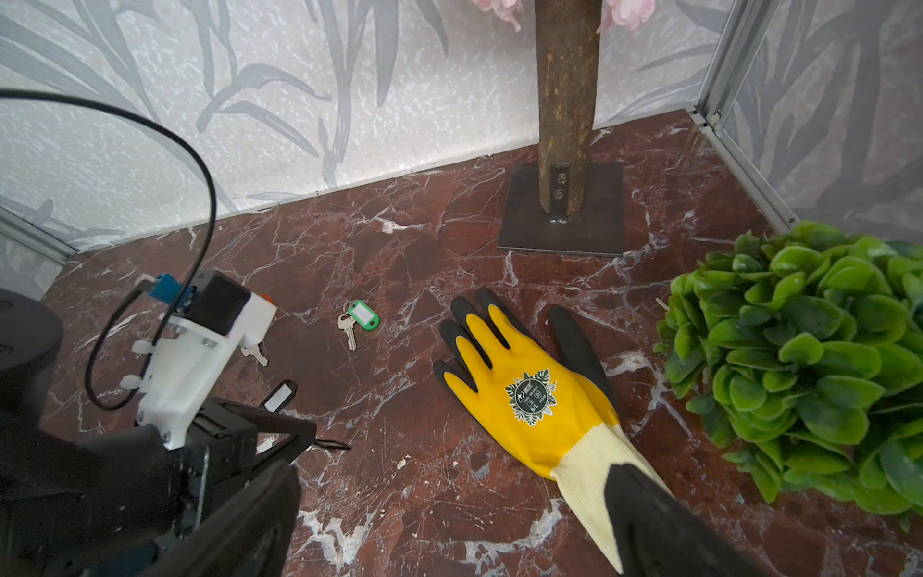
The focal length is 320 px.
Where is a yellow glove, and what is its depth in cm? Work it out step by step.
Position in the image: (540, 403)
Edges: (514, 456), (604, 374)
Size in the image = √((604 - 514)² + (456 - 374)²) = 122 px
True size ≈ 10.4 cm
Depth = focal length · true size / size in the image = 320 · 10.4 / 122 = 27.3 cm
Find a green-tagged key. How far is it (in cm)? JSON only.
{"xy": [360, 311], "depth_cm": 40.7}
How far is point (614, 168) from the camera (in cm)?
42.7
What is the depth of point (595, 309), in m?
0.34
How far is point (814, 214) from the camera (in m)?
0.37
